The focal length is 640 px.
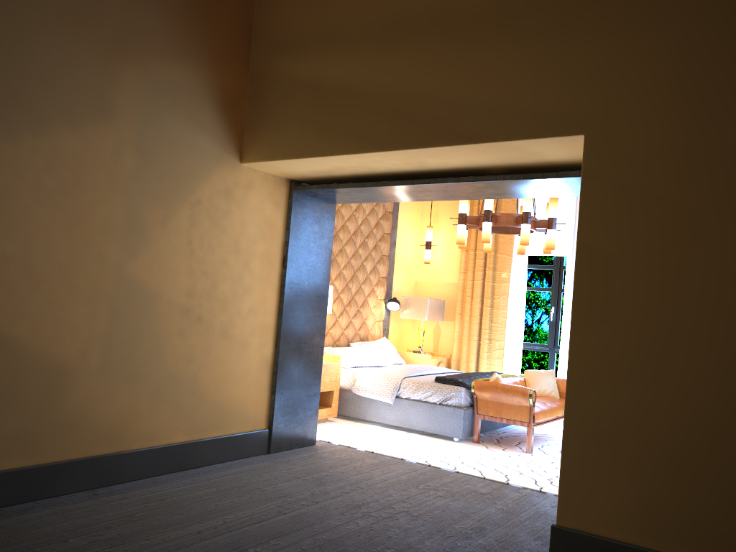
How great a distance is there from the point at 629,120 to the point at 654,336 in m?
1.08

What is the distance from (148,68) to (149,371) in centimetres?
192

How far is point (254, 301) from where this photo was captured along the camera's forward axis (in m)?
4.87

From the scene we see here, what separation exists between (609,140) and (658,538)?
194 cm

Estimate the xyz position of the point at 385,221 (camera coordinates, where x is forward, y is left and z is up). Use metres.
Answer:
(8.39, -0.23, 0.89)

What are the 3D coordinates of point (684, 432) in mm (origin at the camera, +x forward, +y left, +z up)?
(2943, -1462, -660)

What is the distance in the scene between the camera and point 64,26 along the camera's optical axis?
11.6 ft

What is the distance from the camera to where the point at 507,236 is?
8.41 metres

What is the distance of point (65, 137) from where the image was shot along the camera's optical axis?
3.57 m

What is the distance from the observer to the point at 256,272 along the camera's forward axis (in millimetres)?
4886

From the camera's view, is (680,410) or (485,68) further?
(485,68)

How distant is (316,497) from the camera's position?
4.01 meters

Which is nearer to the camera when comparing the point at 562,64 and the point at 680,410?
the point at 680,410

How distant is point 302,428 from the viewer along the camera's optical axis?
5.37 m

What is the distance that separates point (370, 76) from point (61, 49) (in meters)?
1.80

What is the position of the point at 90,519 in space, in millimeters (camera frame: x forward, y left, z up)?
(3313, 1444, -1195)

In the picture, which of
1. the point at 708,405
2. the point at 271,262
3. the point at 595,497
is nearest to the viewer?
the point at 708,405

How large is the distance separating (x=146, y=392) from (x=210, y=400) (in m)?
0.56

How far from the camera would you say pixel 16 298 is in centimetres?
339

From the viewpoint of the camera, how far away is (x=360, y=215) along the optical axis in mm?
7915

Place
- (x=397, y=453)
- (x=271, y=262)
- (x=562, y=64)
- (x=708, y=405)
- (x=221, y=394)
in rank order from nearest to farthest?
(x=708, y=405) → (x=562, y=64) → (x=221, y=394) → (x=271, y=262) → (x=397, y=453)

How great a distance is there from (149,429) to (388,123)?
249 centimetres
